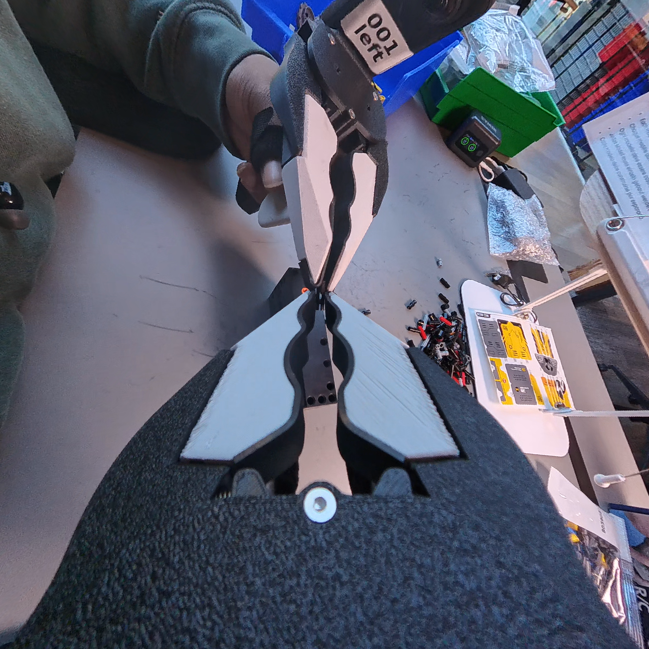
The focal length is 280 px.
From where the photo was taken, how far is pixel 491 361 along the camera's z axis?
360 mm

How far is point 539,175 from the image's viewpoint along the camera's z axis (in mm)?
2763

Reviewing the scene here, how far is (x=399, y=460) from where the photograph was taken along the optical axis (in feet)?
0.208

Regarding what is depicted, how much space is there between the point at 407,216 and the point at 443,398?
378 millimetres

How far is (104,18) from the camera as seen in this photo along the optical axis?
207mm

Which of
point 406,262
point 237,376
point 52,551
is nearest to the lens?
point 237,376

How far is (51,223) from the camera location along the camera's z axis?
0.197 meters

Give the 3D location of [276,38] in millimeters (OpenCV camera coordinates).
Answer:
(-57, -342, 339)

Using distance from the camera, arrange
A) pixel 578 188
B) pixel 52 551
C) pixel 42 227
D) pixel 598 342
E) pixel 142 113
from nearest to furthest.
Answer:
pixel 52 551 < pixel 42 227 < pixel 142 113 < pixel 598 342 < pixel 578 188

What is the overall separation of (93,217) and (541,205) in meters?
0.646

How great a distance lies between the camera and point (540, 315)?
475 millimetres

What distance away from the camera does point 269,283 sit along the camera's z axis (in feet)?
0.883

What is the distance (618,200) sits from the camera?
0.879 ft

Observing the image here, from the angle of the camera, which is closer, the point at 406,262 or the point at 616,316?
the point at 406,262

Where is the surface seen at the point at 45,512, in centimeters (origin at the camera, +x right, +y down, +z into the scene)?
(-15.4, 10.5, 15.7)

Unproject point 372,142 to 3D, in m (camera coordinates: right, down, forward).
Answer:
(0.033, -0.123, 0.192)

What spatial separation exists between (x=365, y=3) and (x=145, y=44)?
0.559 feet

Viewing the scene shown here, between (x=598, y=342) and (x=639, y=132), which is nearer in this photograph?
(x=639, y=132)

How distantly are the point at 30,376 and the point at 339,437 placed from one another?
20.8cm

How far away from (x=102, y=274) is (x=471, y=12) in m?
0.276

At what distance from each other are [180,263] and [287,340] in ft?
0.607

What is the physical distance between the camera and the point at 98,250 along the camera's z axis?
8.40 inches

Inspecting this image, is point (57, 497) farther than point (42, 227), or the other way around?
point (42, 227)
